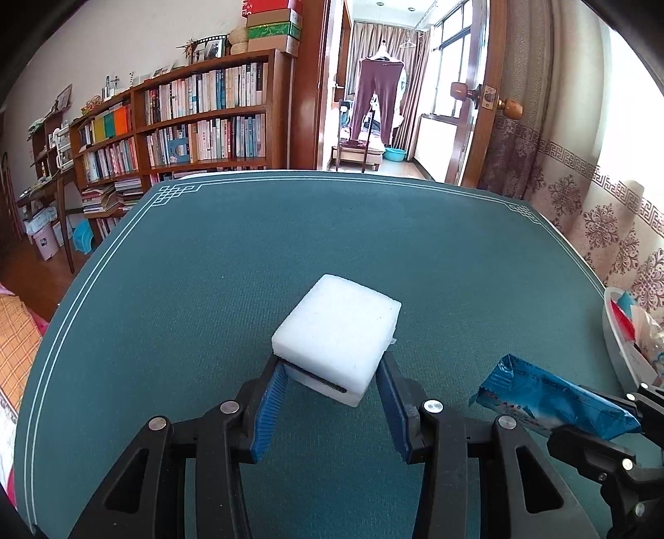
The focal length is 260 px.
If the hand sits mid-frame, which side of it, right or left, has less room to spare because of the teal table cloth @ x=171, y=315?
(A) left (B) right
(A)
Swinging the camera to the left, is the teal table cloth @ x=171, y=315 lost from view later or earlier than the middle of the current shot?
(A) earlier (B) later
(B)
